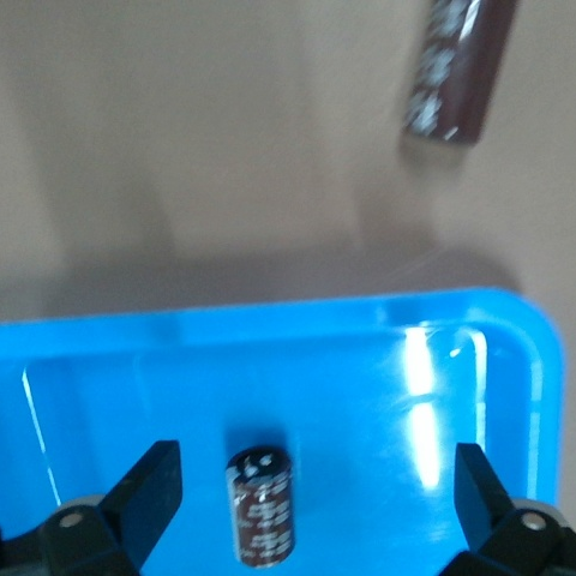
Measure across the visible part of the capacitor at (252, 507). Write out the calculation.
Real size ≈ 2.6 cm
Opposite edges: (232, 510), (291, 503)
Size in pixels = sqrt((291 - 232)^2 + (510 - 503)^2) = 59 px
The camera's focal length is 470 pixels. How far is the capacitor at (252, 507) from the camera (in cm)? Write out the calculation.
Distance = focal length * real size / size in pixels = 470 * 2.6 / 59 = 20.7 cm
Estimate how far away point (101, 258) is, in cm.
20.2
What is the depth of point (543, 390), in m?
0.186
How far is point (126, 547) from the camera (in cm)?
11.1
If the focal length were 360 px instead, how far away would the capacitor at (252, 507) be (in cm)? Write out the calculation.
Distance = focal length * real size / size in pixels = 360 * 2.6 / 59 = 15.9 cm
